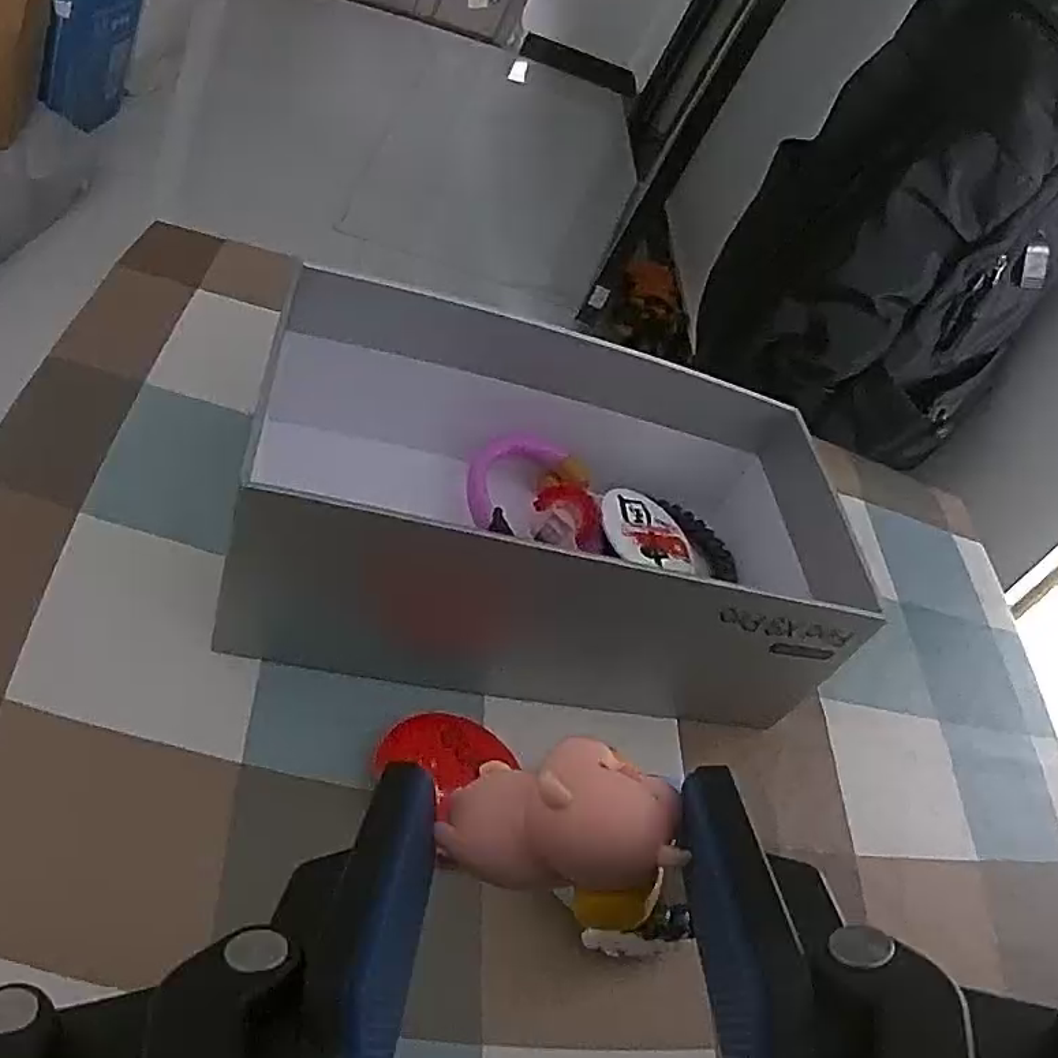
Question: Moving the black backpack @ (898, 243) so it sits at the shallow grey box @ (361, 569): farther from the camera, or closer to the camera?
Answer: Closer.

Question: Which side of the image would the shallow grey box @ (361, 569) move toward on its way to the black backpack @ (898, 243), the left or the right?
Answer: Right.

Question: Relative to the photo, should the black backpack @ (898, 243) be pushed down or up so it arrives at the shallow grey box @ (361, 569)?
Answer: Down.

